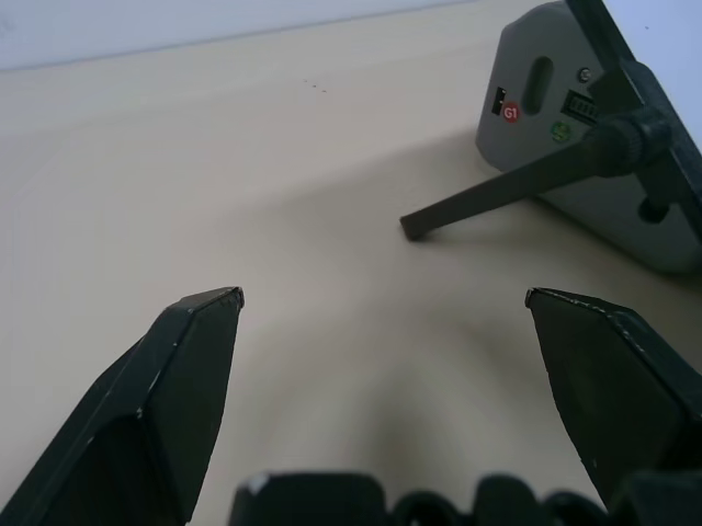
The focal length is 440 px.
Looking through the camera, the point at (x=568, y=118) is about 6.7 inches away.
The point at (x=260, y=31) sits 14.9 inches from the camera.
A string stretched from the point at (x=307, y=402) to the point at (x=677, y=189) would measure 4.0 inches.
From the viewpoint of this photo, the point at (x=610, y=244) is 7.2 inches away.
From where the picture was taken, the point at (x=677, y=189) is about 3.0 inches away.
